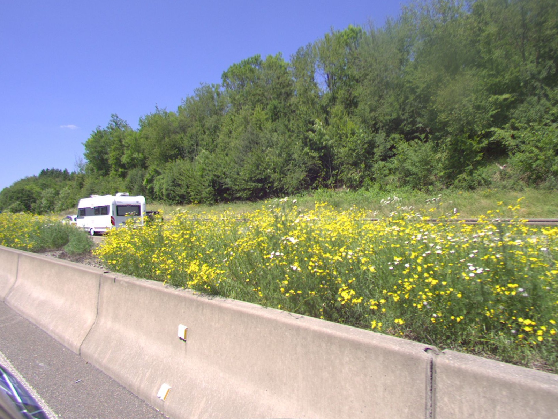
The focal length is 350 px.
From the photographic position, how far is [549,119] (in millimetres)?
28311

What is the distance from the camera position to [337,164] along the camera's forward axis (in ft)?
128

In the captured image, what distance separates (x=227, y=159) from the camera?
156ft

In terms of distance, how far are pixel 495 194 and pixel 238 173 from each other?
26272mm

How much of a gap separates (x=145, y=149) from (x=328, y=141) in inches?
1703

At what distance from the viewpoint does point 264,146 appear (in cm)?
4305

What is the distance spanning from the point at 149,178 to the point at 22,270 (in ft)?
177

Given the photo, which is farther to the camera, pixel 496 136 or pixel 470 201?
pixel 496 136

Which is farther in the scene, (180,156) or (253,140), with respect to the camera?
(180,156)

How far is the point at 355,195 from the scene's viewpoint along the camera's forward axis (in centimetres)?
3295

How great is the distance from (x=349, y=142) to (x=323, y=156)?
5.39 m

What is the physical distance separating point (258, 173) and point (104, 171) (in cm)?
5611

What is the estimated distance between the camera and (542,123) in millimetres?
27298

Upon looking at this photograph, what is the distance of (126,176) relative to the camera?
6943 cm

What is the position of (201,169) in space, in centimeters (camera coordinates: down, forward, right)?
(-520, 4712, -1053)

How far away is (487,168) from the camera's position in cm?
2996

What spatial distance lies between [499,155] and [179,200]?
132 ft

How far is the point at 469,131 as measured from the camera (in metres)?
30.5

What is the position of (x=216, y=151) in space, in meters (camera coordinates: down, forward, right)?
(-7.89, 48.95, -8.79)

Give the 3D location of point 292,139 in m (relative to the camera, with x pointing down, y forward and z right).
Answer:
(-9.14, 46.63, 1.77)

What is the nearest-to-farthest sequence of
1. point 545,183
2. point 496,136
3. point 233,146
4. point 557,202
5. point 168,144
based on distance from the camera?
1. point 557,202
2. point 545,183
3. point 496,136
4. point 233,146
5. point 168,144

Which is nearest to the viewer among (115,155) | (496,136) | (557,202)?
(557,202)

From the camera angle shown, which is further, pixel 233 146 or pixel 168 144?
pixel 168 144
